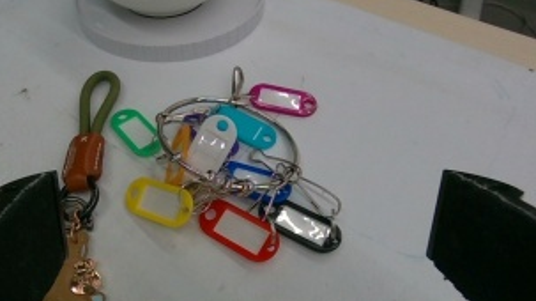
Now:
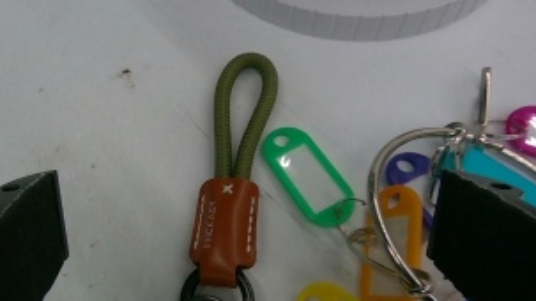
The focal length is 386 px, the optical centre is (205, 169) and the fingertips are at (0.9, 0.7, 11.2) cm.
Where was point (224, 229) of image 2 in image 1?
[81, 159]
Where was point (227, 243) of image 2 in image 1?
[83, 166]
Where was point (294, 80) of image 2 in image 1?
[132, 85]
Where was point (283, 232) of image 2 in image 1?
[122, 163]
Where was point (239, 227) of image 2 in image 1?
[90, 157]
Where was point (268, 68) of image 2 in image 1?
[113, 78]
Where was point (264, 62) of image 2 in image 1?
[111, 75]
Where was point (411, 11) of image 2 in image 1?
[196, 41]
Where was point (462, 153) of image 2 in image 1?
[219, 108]
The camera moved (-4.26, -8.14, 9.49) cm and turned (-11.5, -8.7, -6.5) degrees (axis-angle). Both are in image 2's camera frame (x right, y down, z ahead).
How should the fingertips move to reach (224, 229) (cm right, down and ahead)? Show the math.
Same point in image 1: (81, 159)
Lens distortion: small
Corrected for the turn = (81, 159) rotated by (11.5, 8.7, 6.5) degrees = (147, 71)
Shift in y = 71 - 229 = -158 px
Pixels from centre = 71 - 169 = -98 px
Depth = (focal length · move down - pixels from centre · move ahead) / shift = (386 · (-8.14) - (-98) · 9.49) / (-158) = (-3142.04 - (-930.02)) / (-158) = -2212.02 / (-158) = 14.0 cm
Right of the camera = (x - centre x) · depth / focal length = (224 - 205) · 14.0 / 386 = 0.7 cm
Down from the camera = (y - centre y) · depth / focal length = (229 - 169) · 14.0 / 386 = 2.2 cm
From the fingertips = (right, down, depth) - fingertips = (0.7, 2.2, 14.0) - (0.9, 0.7, 11.2) = (-0.2, 1.5, 2.8) cm
Would the fingertips close on that exact spot? no
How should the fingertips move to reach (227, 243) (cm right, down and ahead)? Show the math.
Same point in image 1: (83, 166)
Lens distortion: small
Corrected for the turn = (83, 166) rotated by (11.5, 8.7, 6.5) degrees = (148, 78)
Shift in y = 78 - 243 = -165 px
Pixels from centre = 78 - 169 = -91 px
Depth = (focal length · move down - pixels from centre · move ahead) / shift = (386 · (-8.14) - (-91) · 9.49) / (-165) = (-3142.04 - (-863.59)) / (-165) = -2278.45 / (-165) = 13.8 cm
Right of the camera = (x - centre x) · depth / focal length = (227 - 205) · 13.8 / 386 = 0.8 cm
Down from the camera = (y - centre y) · depth / focal length = (243 - 169) · 13.8 / 386 = 2.6 cm
From the fingertips = (right, down, depth) - fingertips = (0.8, 2.6, 13.8) - (0.9, 0.7, 11.2) = (-0.1, 1.9, 2.6) cm
Would the fingertips close on that exact spot? no
